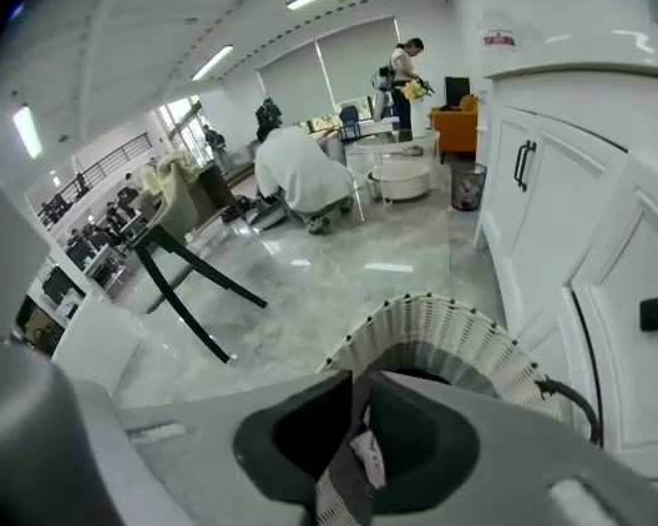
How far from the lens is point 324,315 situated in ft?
2.851

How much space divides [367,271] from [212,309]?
1.078 meters

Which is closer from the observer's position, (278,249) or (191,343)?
(191,343)

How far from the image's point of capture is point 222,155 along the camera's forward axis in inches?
212.43

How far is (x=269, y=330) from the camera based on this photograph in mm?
913

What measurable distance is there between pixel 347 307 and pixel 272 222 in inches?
49.34

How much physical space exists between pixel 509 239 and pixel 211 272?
1132 millimetres

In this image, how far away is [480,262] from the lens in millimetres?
763

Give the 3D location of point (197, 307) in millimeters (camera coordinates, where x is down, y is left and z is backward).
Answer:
(317, 1012, -1298)

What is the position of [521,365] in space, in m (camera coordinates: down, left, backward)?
(0.145, -0.272, -0.163)

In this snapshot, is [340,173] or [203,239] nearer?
[340,173]

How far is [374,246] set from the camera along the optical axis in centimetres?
111.5

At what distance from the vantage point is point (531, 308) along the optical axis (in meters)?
0.279

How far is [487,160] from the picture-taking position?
3.488 feet

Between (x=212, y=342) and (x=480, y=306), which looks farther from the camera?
(x=212, y=342)

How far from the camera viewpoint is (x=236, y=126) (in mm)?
4961

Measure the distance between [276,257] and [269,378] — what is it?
865mm
